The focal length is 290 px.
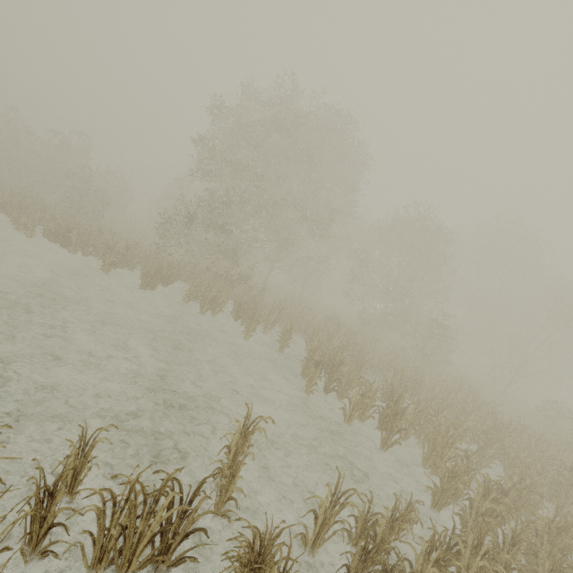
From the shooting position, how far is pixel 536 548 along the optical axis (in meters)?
6.91

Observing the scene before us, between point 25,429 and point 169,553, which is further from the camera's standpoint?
point 25,429

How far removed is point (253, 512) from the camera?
19.4 feet

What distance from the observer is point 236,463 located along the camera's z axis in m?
5.87

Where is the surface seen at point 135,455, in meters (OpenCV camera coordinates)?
(-3.24, 3.62, 6.15)

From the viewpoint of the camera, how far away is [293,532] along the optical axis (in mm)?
5828

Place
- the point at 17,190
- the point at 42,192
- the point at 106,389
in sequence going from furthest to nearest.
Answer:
the point at 42,192 > the point at 17,190 > the point at 106,389

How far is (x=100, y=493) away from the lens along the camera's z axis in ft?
11.8

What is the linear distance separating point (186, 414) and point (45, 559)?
392 cm

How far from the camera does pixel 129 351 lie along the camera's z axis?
971cm

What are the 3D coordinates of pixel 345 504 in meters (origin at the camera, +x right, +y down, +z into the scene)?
(1.06, 3.95, 5.19)

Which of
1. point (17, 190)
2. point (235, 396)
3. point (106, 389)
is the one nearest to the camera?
point (106, 389)

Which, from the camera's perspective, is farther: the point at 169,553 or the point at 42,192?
the point at 42,192

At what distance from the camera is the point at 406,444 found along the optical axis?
1068 cm

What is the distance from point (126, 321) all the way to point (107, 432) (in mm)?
6011

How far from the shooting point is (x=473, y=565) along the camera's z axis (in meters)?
5.15

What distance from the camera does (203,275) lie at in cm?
1812

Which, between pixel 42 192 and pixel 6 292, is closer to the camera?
pixel 6 292

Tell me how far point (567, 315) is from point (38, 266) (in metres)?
32.3
